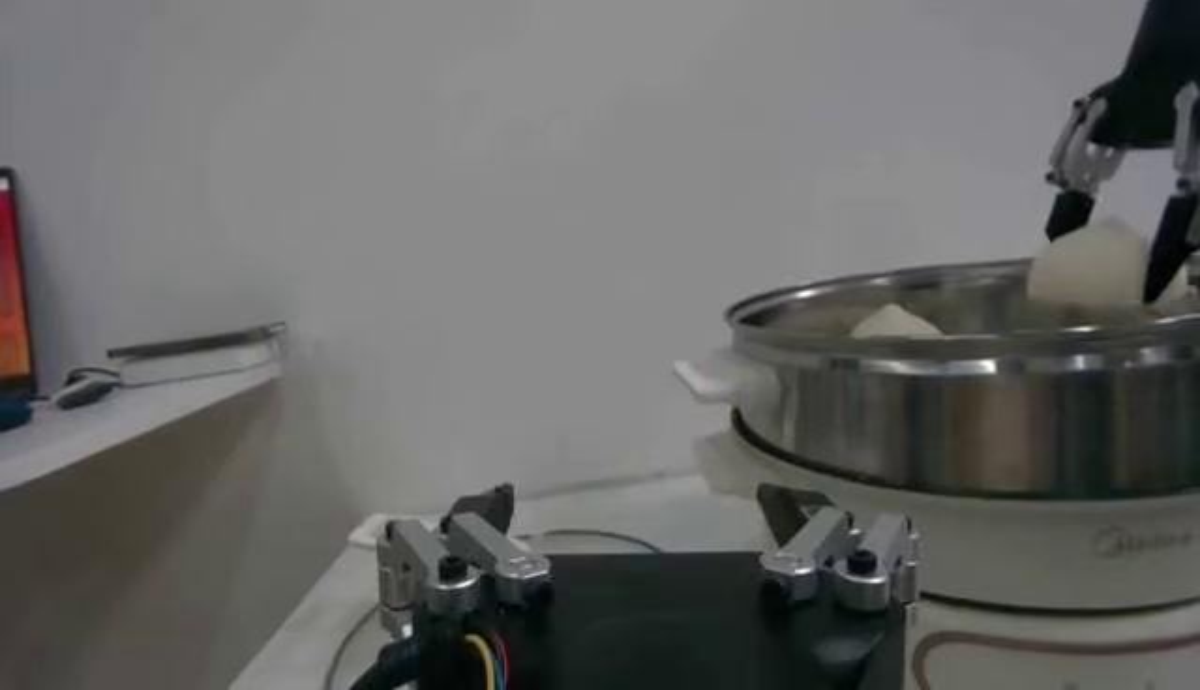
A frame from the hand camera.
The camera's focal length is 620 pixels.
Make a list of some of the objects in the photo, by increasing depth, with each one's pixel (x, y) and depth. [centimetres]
- stainless steel steamer pot: [1022, 398]; 25.1 cm
- white electric cooker base: [1092, 555]; 26.1 cm
- white book: [207, 362]; 61.8 cm

